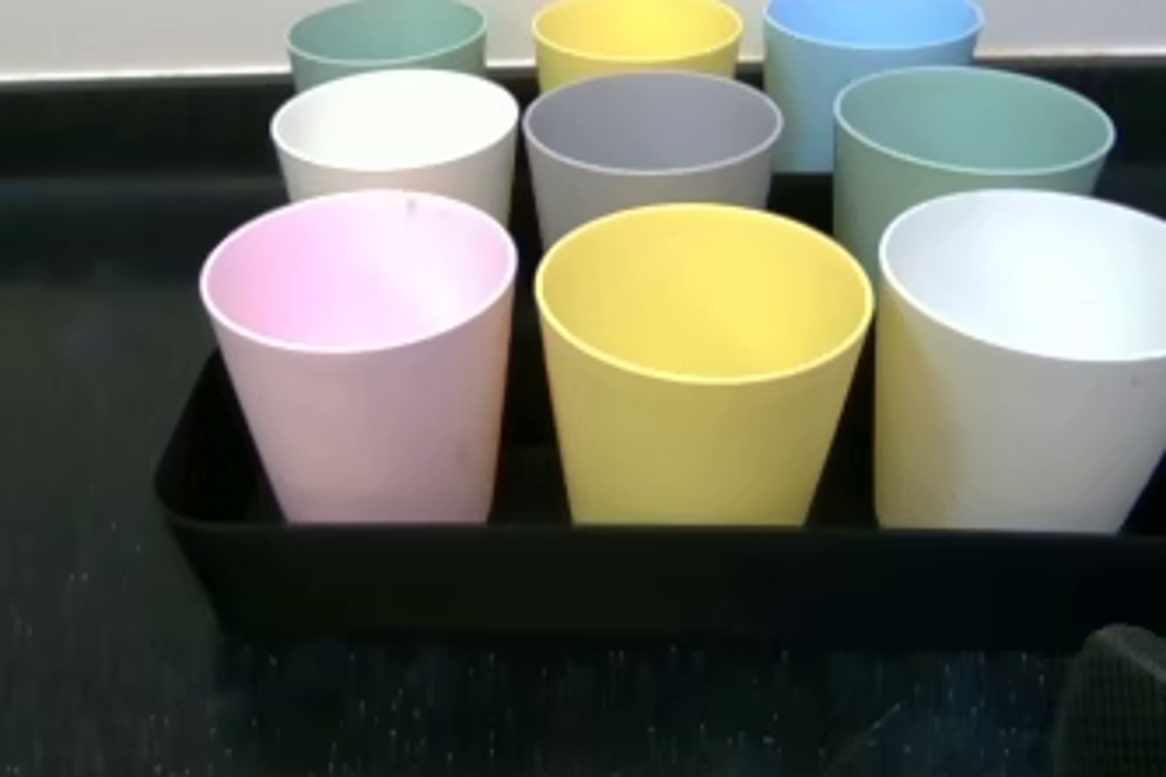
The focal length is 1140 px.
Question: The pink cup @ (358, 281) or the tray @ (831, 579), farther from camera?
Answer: The pink cup

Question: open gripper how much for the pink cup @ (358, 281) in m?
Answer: Approx. 0.065 m

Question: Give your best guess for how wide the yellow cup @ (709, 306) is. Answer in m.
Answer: Approx. 0.066 m

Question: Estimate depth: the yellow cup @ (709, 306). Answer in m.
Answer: Approx. 0.298 m

